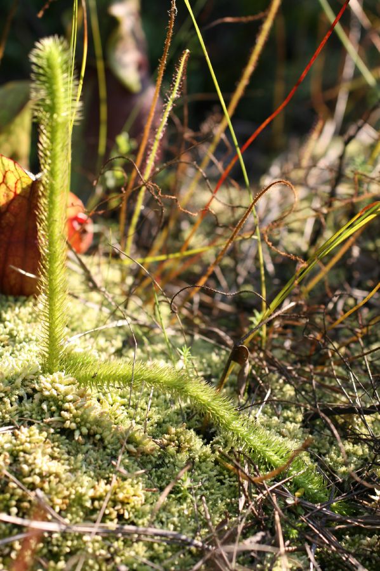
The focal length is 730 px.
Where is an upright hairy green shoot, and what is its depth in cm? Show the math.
Position in the image: (53, 186)
Edges: (53, 39), (53, 371)
Size in pixels = 371 - 39 = 332 px
Actual size ≈ 12.9 cm
Depth = focal length * actual size / size in pixels = 730 * 12.9 / 332 = 28.4 cm
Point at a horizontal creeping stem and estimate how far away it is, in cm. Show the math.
Position in the image: (206, 406)
Edges: (67, 353), (324, 482)
Size in pixels = sqrt((324 - 67)^2 + (482 - 353)^2) = 288 px
Actual size ≈ 12.5 cm
Depth = focal length * actual size / size in pixels = 730 * 12.5 / 288 = 31.7 cm
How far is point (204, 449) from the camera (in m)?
0.324
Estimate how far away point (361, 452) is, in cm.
34.5
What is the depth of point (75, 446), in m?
0.309
